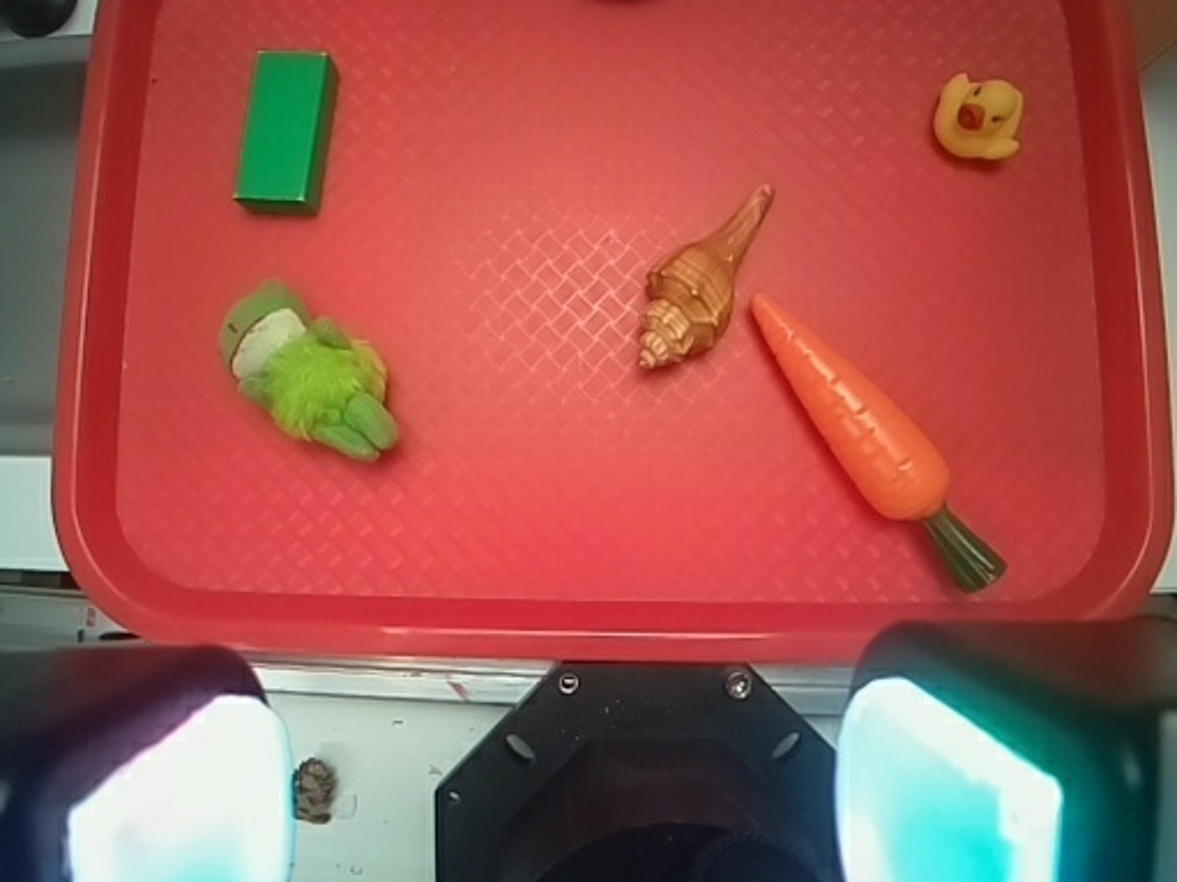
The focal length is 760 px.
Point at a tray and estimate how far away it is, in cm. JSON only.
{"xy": [597, 572], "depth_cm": 27.1}
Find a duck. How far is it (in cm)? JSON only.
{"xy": [975, 118], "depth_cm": 27.5}
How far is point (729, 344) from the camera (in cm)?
27.7
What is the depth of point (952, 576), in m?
0.263
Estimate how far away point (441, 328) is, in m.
0.282
